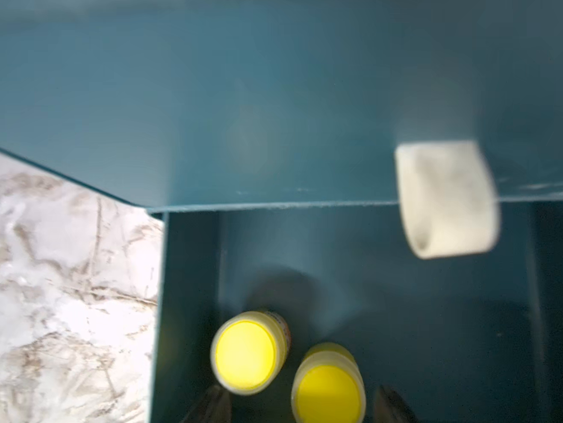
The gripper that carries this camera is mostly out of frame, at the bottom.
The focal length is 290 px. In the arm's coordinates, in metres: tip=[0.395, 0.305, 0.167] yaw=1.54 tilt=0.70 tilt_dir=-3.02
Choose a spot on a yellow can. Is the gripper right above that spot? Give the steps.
Yellow can: pixel (328, 401)
Spot straight below the gripper: (312, 377)
Offset right in the picture ≈ 0.006 m
Offset up in the picture ≈ -0.010 m
Picture right, in the arm's axes = (cos(yaw), sin(yaw)) = (cos(1.54), sin(1.54)) = (0.031, 1.000)
Picture up, in the arm's axes = (-sin(yaw), cos(yaw)) = (-1.000, 0.031)
Move = offset right × picture right + offset up × picture up = 0.006 × (0.031, 1.000) + (-0.010) × (-1.000, 0.031) = (0.010, 0.006) m
Target = tip + move = (0.395, 0.305) + (0.010, 0.006) = (0.405, 0.311) m
Distance to move = √(0.010² + 0.006²) = 0.012 m
Lined up (within 0.02 m)? 0.012 < 0.02, so yes
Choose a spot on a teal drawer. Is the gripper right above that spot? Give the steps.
Teal drawer: pixel (514, 341)
Spot straight below the gripper: (312, 377)
Offset right in the picture ≈ 0.104 m
Offset up in the picture ≈ 0.013 m
Picture right, in the arm's axes = (cos(yaw), sin(yaw)) = (cos(1.54), sin(1.54)) = (0.031, 1.000)
Picture up, in the arm's axes = (-sin(yaw), cos(yaw)) = (-1.000, 0.031)
Move = offset right × picture right + offset up × picture up = 0.104 × (0.031, 1.000) + 0.013 × (-1.000, 0.031) = (-0.010, 0.104) m
Target = tip + move = (0.395, 0.305) + (-0.010, 0.104) = (0.385, 0.409) m
Distance to move = √((-0.010)² + 0.104²) = 0.104 m
Lined up (within 0.02 m)? 0.104 ≥ 0.02, so no
